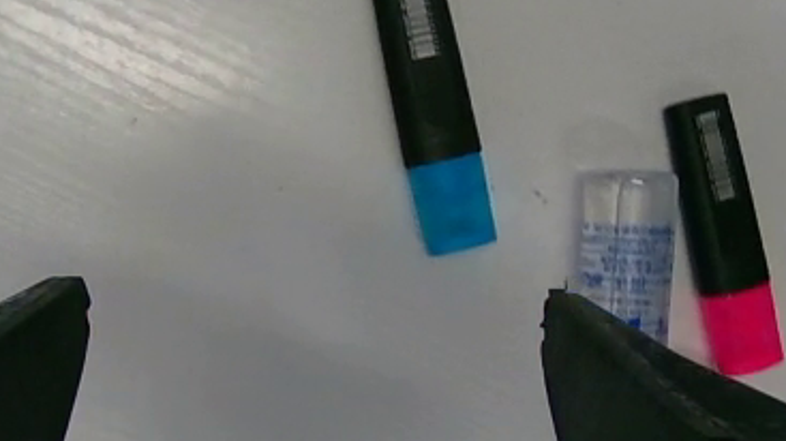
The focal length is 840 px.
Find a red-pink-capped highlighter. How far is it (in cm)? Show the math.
Pixel: (720, 225)
Edge pixels: (694, 99), (752, 373)
Size in the image = √((752 - 694)² + (373 - 99)²) = 280 px
Physical size ≈ 10.5 cm
Depth = focal length × physical size / size in the image = 840 × 10.5 / 280 = 31.5 cm
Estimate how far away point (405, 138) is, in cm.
28.4
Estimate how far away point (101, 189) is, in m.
0.278
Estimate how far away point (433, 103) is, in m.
0.281
